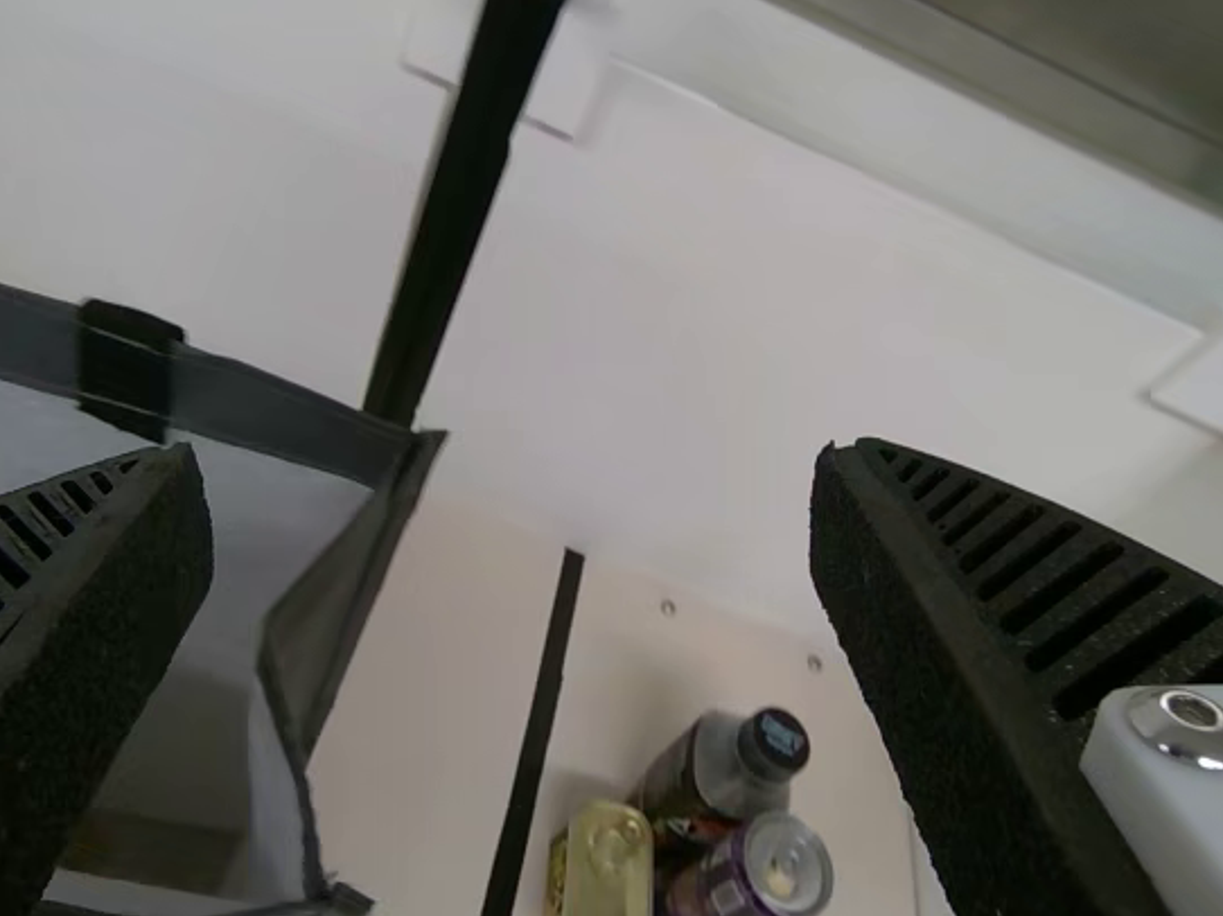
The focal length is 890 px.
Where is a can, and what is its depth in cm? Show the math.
Position in the image: (601, 856)
Edges: (549, 876), (650, 876)
Size in pixels = 650 - 549 = 101 px
Physical size ≈ 6.3 cm
Depth = focal length × physical size / size in pixels = 890 × 6.3 / 101 = 55.5 cm
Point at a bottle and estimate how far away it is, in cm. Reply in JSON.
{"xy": [725, 772], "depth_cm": 52.2}
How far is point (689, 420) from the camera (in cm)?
63.0
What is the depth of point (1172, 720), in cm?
6.0
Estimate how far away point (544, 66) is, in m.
0.47
